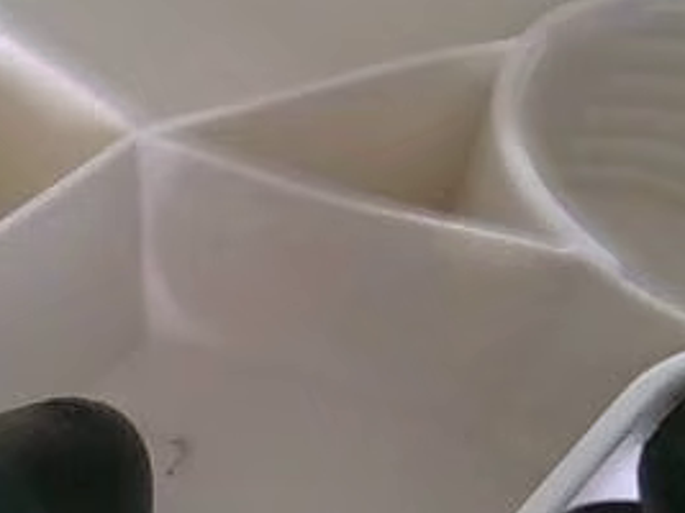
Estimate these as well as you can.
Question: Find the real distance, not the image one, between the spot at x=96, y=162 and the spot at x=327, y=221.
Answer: approximately 25 mm

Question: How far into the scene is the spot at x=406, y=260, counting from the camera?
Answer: approximately 115 mm

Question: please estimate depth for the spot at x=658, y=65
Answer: approximately 136 mm

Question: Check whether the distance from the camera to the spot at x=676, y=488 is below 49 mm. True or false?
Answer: false

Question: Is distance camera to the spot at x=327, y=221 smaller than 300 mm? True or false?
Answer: true

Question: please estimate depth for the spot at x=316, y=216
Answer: approximately 113 mm

